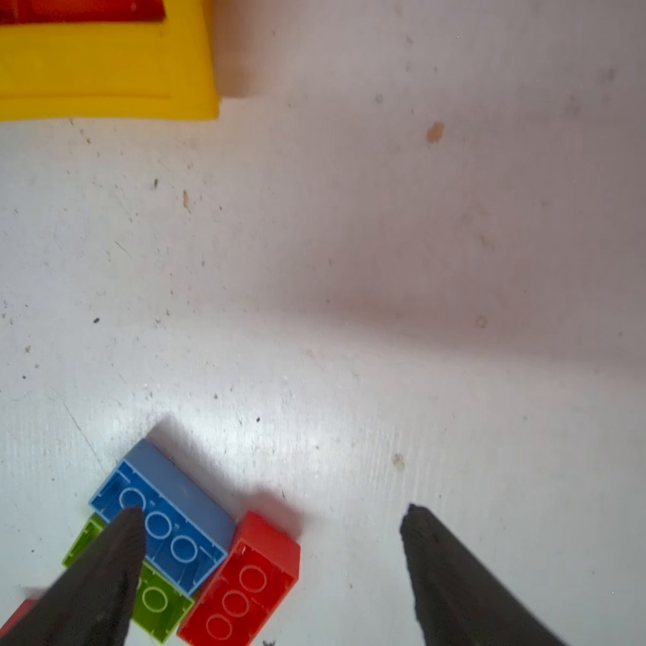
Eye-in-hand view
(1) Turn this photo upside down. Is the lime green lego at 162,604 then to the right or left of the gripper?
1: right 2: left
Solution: 1: right
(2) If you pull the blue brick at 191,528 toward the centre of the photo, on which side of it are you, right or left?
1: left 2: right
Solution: 2: right
